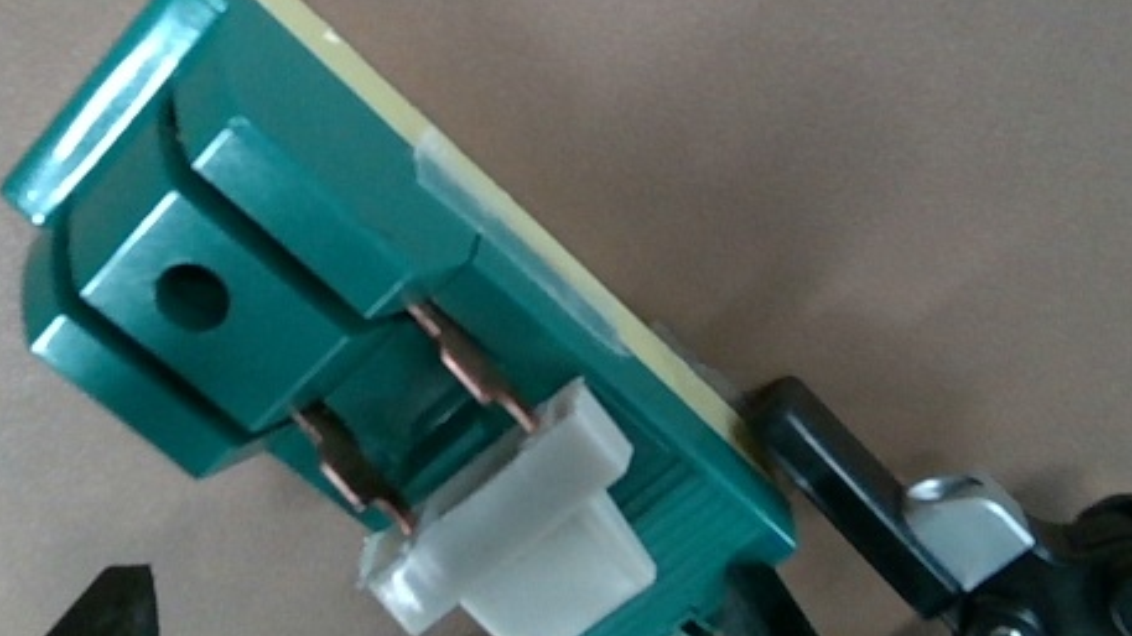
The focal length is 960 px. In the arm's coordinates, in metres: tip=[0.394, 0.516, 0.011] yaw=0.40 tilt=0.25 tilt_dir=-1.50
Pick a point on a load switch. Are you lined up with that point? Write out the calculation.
Load switch: pixel (377, 347)
Spot straight below the gripper: (450, 525)
Offset right in the picture ≈ -0.003 m
Offset up in the picture ≈ 0.054 m
Picture right, in the arm's axes = (cos(yaw), sin(yaw)) = (cos(0.40), sin(0.40)) = (0.921, 0.389)
Picture up, in the arm's axes = (-sin(yaw), cos(yaw)) = (-0.389, 0.921)
Move = offset right × picture right + offset up × picture up = -0.003 × (0.921, 0.389) + 0.054 × (-0.389, 0.921) = (-0.024, 0.049) m
Target = tip + move = (0.394, 0.516) + (-0.024, 0.049) = (0.370, 0.565) m
Length of the move = √((-0.024)² + 0.049²) = 0.055 m
Lined up (within 0.02 m)? 0.055 ≥ 0.02, so no
